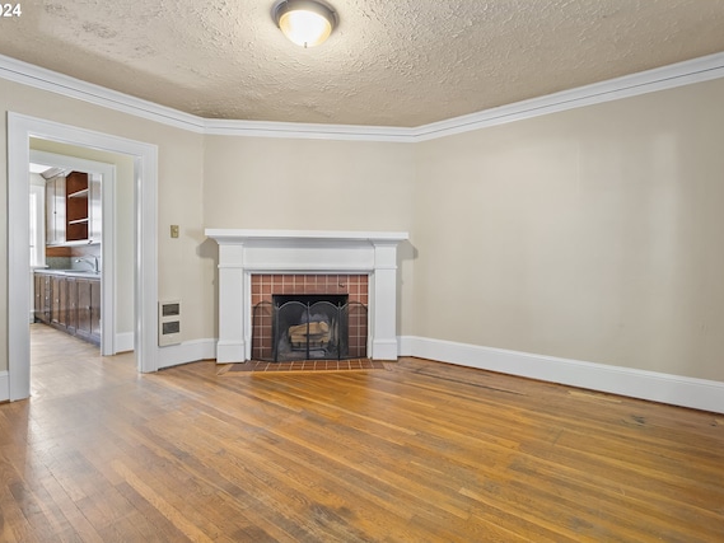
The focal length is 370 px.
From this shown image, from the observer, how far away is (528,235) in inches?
129

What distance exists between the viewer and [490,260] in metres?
3.48

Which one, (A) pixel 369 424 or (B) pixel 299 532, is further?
(A) pixel 369 424

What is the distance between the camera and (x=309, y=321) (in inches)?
152

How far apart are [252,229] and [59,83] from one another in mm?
1813

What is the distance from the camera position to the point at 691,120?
8.37 feet

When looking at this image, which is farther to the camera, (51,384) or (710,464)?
(51,384)

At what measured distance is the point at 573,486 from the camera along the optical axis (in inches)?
67.3

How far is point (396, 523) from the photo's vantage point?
58.1 inches

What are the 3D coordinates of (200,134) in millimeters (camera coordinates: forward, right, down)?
(3790, -1627, -1384)

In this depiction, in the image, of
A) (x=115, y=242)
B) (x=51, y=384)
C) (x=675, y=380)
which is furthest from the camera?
(x=115, y=242)

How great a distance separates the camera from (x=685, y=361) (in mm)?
2593

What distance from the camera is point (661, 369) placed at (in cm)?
268

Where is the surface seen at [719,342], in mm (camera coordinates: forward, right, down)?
(2469, 2424, 484)

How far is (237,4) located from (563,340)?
3.29 metres

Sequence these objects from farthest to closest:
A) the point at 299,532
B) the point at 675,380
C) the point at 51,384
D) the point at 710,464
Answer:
1. the point at 51,384
2. the point at 675,380
3. the point at 710,464
4. the point at 299,532

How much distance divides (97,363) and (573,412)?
4327 mm

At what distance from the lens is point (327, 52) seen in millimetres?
2475

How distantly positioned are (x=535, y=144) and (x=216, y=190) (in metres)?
3.07

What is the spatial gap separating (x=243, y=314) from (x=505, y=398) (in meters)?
2.54

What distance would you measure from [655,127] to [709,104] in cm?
30

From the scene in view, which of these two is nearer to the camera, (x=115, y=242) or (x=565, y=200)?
(x=565, y=200)

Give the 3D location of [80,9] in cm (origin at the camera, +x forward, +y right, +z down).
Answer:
(208, -155, -144)
